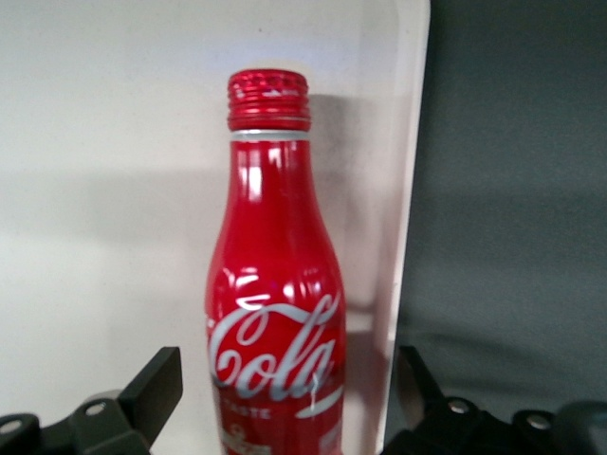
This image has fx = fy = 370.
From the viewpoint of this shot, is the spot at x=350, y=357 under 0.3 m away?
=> yes
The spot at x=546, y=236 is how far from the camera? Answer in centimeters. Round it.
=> 15 cm
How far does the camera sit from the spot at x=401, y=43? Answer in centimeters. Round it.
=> 15 cm
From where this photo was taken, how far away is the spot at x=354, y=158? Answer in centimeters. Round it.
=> 16 cm
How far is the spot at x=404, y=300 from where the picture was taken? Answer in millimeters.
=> 165 mm
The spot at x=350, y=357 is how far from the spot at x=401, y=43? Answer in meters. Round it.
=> 0.14 m
